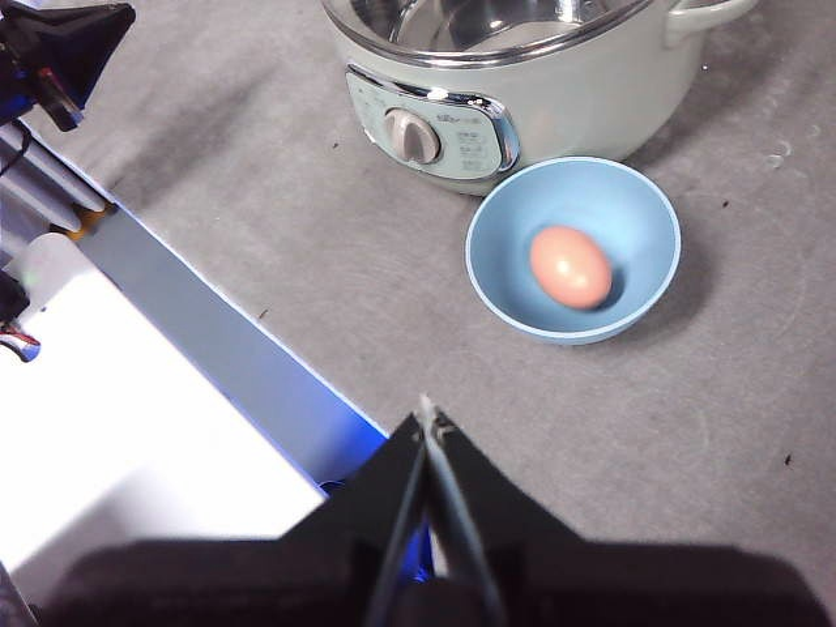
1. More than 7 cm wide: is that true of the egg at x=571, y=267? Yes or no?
No.
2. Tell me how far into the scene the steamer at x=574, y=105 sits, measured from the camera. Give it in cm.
33.0 cm from the camera.
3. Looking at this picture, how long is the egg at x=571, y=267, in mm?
Roughly 58 mm.
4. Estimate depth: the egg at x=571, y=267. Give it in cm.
Roughly 35.0 cm from the viewpoint.
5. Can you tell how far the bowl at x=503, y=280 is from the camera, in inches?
Roughly 14.7 in.
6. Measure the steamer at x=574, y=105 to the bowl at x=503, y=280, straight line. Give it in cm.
That's roughly 11.0 cm.
